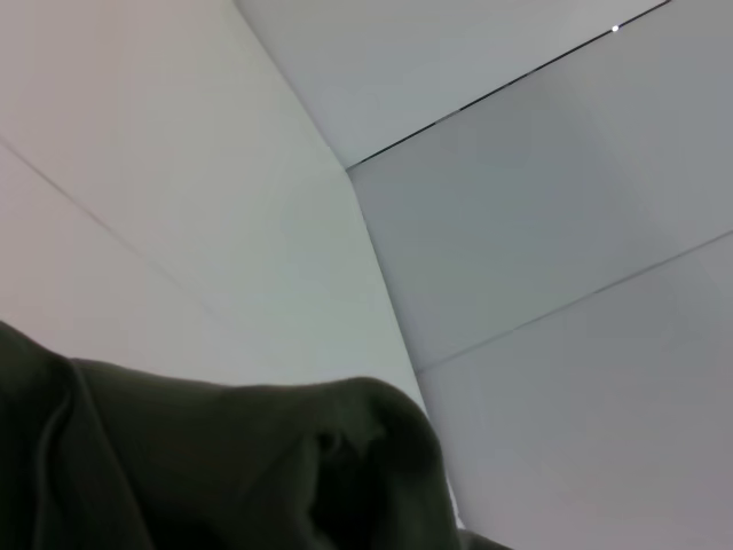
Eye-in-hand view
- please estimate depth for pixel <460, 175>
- around 40.9in
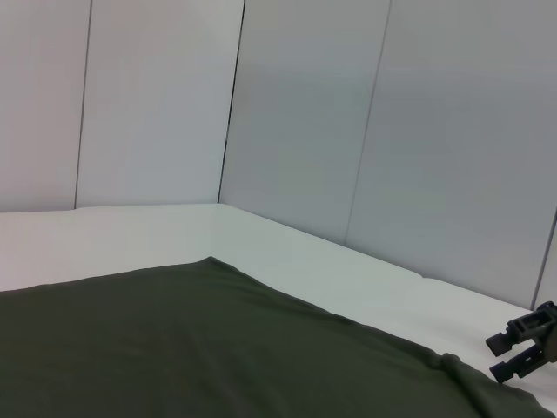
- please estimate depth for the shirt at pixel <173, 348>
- around 22.1in
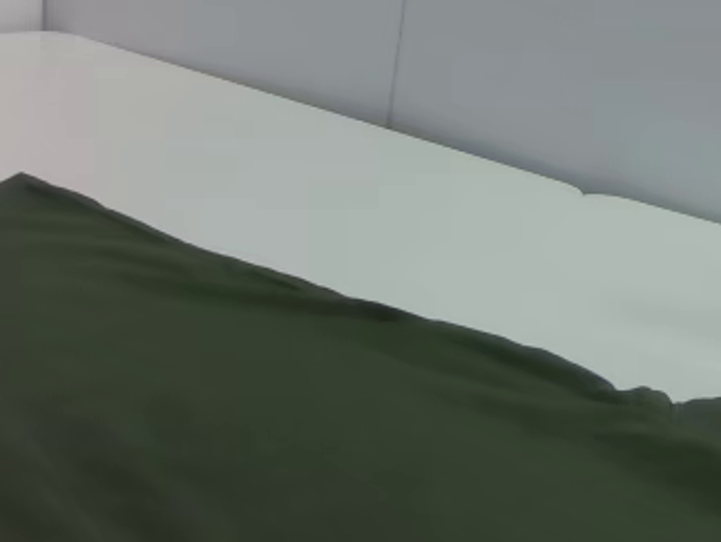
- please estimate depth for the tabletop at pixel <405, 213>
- around 36.0in
